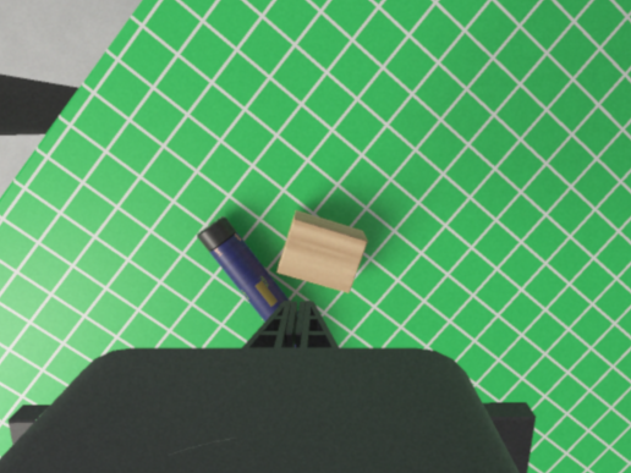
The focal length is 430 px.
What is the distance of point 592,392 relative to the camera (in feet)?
0.927

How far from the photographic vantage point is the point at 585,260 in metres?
0.259

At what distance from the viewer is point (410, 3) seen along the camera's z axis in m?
0.222

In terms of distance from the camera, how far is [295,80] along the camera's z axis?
232mm

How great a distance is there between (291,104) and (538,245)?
17.1 cm

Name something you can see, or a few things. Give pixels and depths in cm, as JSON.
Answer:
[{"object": "marker", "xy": [242, 267], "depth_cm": 23.9}, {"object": "block", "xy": [322, 252], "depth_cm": 23.1}]

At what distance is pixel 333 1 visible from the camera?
0.222 m

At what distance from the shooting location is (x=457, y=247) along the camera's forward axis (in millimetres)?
256

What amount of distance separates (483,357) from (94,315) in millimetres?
241

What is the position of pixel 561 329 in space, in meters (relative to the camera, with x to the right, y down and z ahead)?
(0.160, 0.060, 0.271)

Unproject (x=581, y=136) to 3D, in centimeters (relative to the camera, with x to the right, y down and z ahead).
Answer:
(15.7, -5.9, 24.0)

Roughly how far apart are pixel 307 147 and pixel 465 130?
91mm

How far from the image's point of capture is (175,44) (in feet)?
0.745

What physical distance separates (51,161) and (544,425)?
347 millimetres

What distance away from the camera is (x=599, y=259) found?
0.259m
